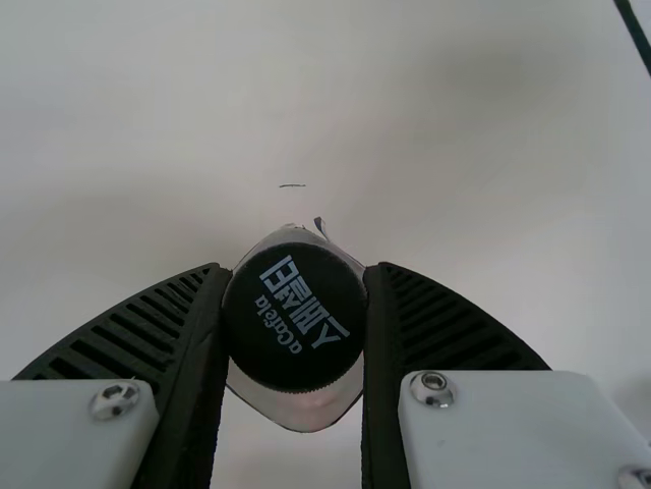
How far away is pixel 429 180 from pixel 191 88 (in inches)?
8.69

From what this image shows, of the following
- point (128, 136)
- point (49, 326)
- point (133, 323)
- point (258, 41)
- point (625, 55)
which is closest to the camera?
point (133, 323)

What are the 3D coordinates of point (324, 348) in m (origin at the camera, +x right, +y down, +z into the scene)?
(0.000, 0.030, 0.107)

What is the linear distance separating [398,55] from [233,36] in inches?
6.07

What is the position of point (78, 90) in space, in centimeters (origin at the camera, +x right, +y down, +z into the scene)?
(-20.5, -12.3, 32.7)

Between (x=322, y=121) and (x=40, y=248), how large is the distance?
0.243 meters

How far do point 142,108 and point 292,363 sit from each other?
30.2 centimetres

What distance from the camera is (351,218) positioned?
32.8 cm

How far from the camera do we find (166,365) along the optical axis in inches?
3.22

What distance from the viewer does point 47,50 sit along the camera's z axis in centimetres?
33.3

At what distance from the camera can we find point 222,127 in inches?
13.17

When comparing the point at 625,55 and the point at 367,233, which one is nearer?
the point at 367,233

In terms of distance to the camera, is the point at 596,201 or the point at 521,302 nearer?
the point at 521,302

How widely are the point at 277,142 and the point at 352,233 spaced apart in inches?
3.97

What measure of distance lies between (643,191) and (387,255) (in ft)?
0.856

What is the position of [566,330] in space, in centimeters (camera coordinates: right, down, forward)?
(20.0, 7.7, 32.8)

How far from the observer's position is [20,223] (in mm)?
295

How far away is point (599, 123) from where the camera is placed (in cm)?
38.4

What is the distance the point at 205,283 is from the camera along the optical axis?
114 millimetres

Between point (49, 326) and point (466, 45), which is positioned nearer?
point (49, 326)

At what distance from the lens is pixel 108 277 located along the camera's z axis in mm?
293

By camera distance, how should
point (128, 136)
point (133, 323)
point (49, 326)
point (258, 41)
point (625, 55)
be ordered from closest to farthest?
point (133, 323), point (49, 326), point (128, 136), point (258, 41), point (625, 55)

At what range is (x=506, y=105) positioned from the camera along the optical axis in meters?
0.376
